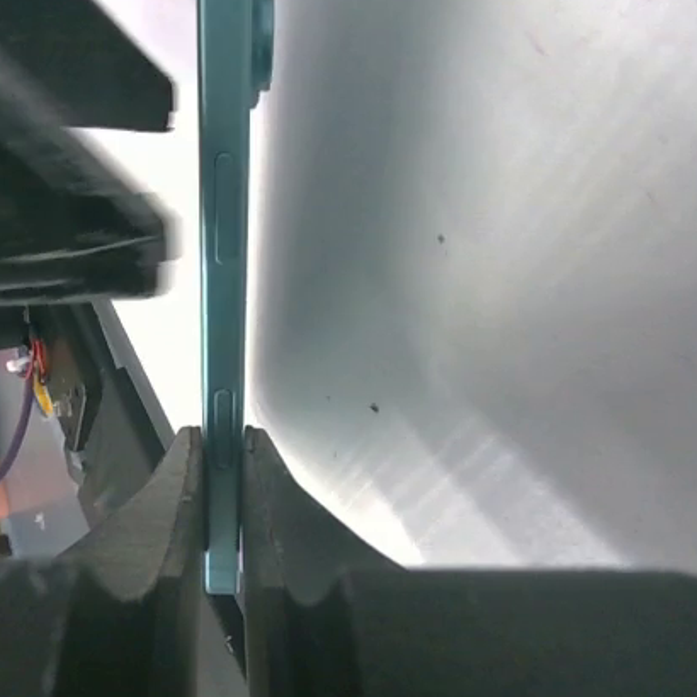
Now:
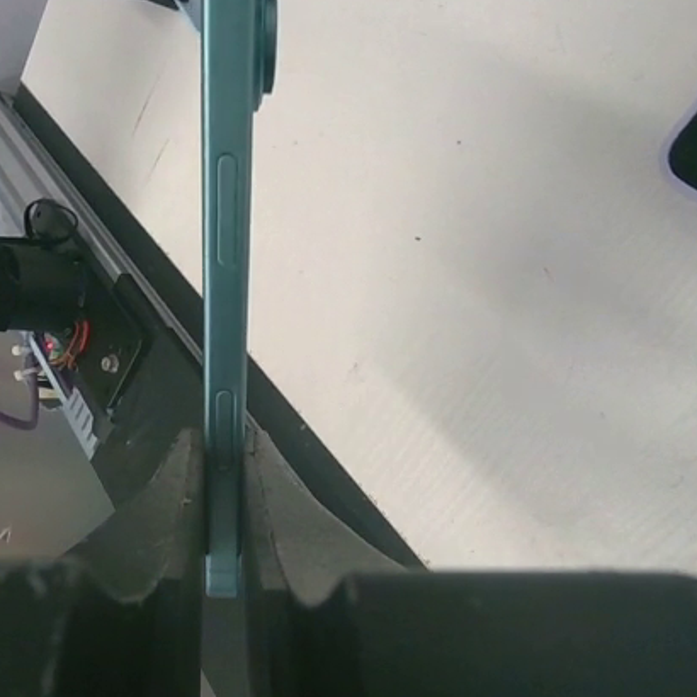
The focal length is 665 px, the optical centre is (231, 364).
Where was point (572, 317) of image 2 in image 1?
out of view
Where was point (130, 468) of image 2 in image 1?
hidden
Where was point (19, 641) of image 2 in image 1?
on the gripper
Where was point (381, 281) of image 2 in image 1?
[321, 458]
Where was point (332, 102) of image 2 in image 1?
hidden
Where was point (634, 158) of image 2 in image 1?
out of view
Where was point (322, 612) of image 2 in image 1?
on the gripper
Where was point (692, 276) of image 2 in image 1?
out of view
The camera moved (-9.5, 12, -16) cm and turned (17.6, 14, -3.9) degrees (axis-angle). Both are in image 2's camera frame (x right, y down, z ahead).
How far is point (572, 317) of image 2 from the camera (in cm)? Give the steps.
Same point in image 1: out of view, so can't triangulate
Depth by eye ≈ 26.0 cm
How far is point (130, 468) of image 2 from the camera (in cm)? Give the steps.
Same point in image 1: hidden, so can't triangulate
Depth by eye ≈ 46.1 cm
